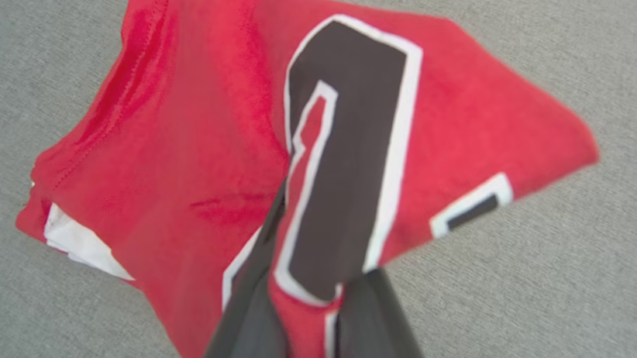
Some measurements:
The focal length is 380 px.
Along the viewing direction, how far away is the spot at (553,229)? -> That's 0.216 m.
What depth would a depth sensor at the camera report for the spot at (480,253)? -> It's 0.210 m away.
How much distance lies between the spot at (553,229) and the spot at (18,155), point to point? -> They're about 0.300 m apart.
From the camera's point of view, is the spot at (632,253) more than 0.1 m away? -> Yes.
